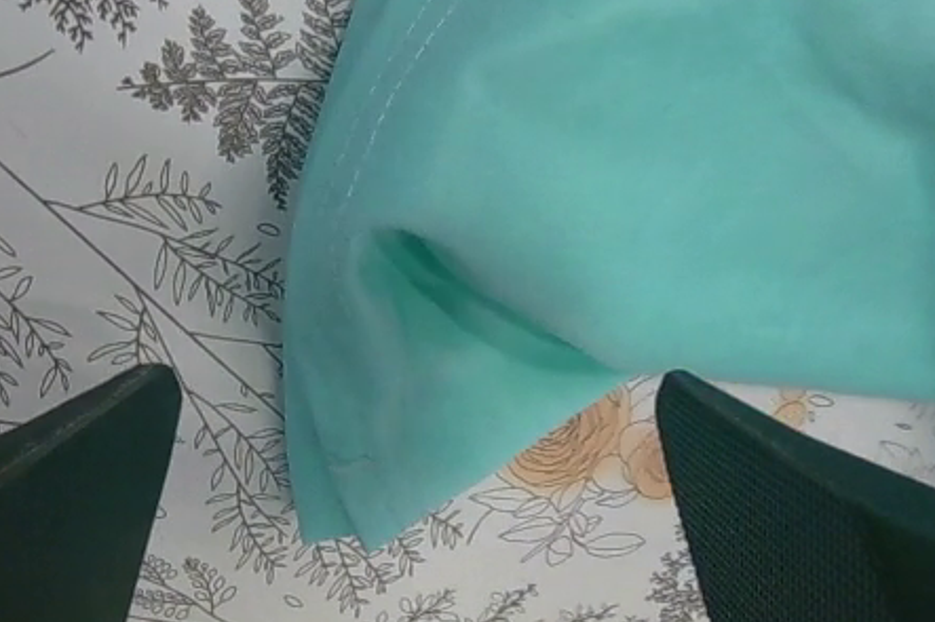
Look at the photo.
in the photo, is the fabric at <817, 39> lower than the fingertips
no
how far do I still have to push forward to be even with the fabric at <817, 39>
6.2 cm
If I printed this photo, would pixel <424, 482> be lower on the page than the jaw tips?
yes
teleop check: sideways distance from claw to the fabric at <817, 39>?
8.1 cm to the right
